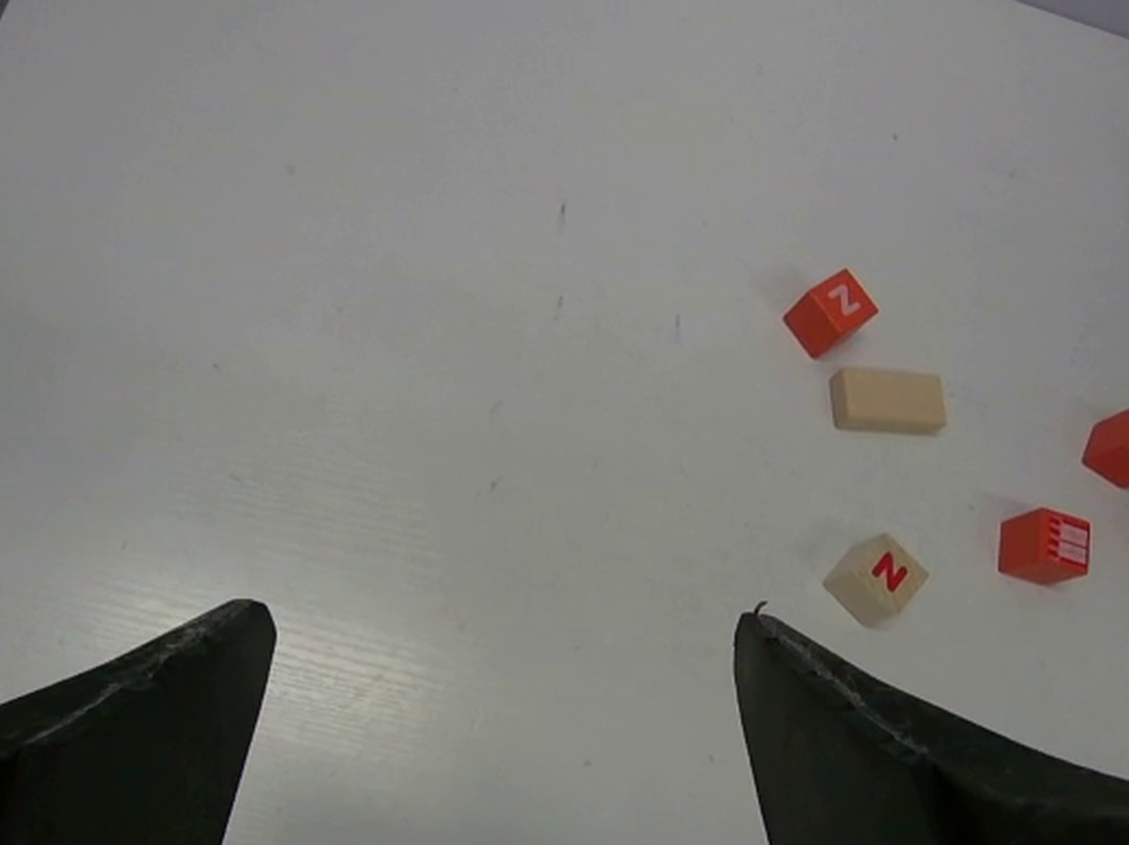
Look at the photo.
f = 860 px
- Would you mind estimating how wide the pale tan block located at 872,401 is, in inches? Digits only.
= 1.2
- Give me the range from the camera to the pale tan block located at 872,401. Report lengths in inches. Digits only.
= 17.6
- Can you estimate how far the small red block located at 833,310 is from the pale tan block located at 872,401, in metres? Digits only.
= 0.052
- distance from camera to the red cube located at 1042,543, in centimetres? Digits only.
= 42.9
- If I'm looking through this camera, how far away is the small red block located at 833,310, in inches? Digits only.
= 17.2
